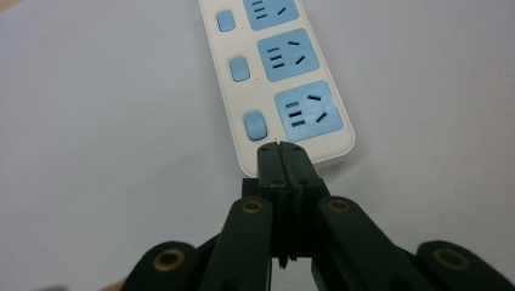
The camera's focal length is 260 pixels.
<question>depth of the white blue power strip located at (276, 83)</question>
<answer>169 mm</answer>
